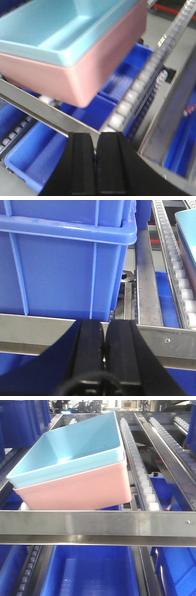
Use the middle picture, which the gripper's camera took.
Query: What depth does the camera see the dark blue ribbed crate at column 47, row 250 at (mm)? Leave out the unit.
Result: 284
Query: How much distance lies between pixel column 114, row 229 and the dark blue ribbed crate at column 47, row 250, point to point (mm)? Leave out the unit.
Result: 88
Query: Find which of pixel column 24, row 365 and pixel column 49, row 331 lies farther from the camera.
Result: pixel column 49, row 331
